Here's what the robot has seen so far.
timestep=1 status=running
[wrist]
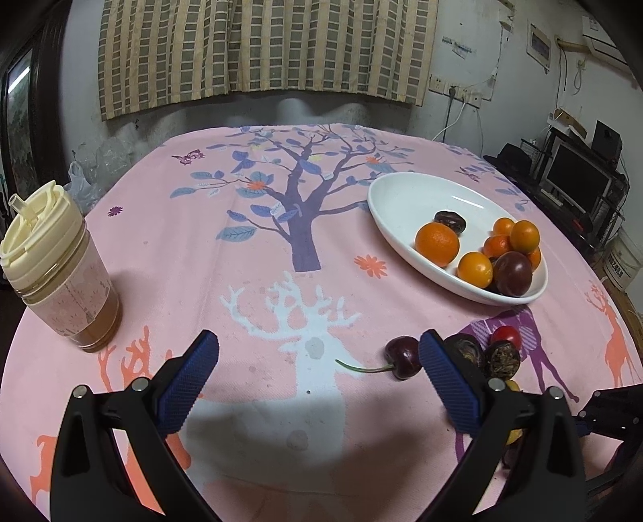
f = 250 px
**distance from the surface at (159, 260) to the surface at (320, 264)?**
about 16.0 cm

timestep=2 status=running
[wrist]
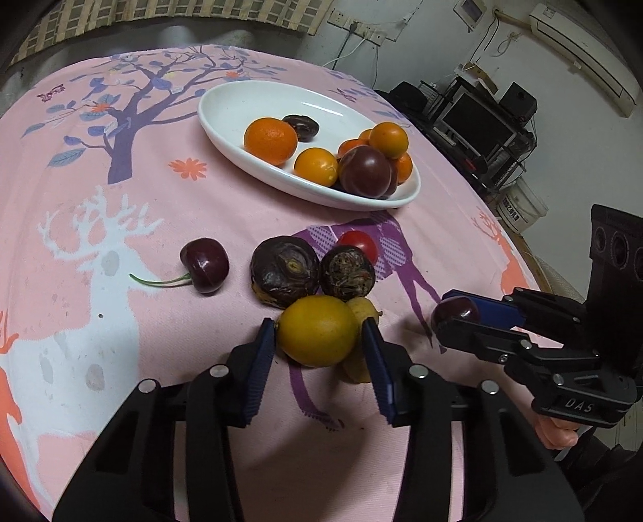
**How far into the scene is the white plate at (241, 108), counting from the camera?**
about 24.0 cm

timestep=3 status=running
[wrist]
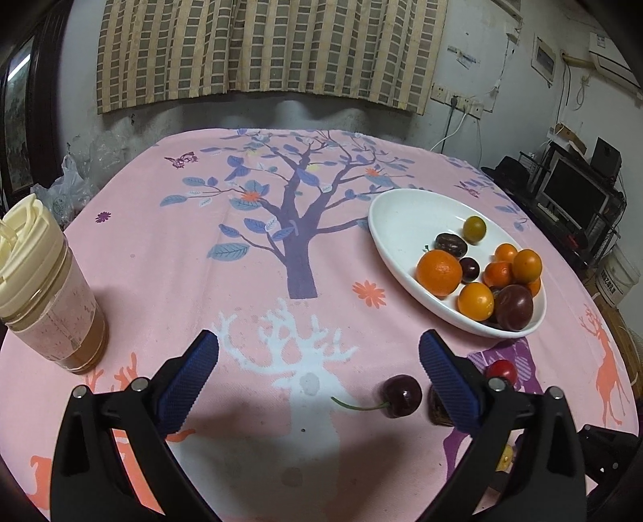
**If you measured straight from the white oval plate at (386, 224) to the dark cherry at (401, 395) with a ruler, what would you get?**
about 20.3 cm

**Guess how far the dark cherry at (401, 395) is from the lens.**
about 13.6 cm

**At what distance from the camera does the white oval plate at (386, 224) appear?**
about 28.8 cm

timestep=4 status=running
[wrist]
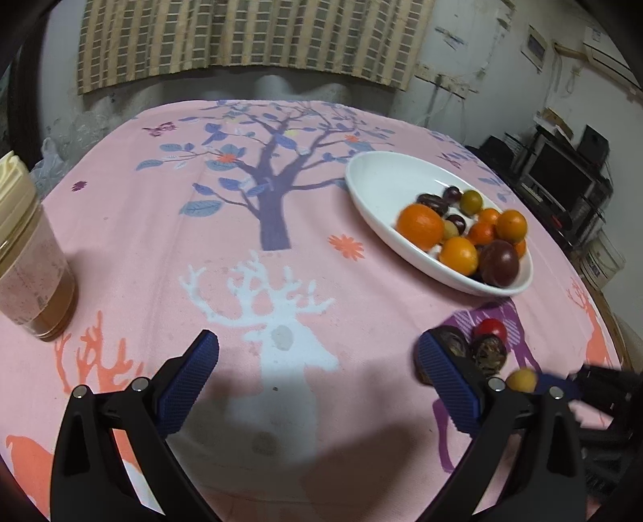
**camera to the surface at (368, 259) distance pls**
about 20.7 cm

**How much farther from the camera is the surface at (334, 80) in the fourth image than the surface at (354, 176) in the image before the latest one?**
42.2 cm

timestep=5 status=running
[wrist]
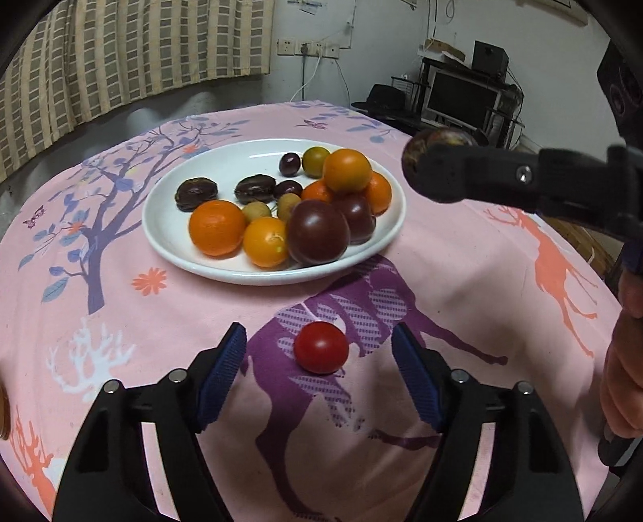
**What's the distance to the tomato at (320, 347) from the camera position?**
about 12.6 cm

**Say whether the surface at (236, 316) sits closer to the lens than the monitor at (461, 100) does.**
yes

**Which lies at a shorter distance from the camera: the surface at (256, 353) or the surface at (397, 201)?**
the surface at (256, 353)

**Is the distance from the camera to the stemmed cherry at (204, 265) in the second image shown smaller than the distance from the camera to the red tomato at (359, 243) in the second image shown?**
yes

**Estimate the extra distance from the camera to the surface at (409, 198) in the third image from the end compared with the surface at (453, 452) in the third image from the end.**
about 21.3 cm

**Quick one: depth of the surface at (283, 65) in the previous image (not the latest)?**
about 71.3 cm

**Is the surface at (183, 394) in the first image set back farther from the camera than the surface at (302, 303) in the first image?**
no

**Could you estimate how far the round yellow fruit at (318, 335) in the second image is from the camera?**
about 10.9 cm

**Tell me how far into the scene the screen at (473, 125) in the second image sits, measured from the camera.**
about 107.7 cm

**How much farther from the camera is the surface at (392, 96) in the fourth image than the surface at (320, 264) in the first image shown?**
68.4 cm

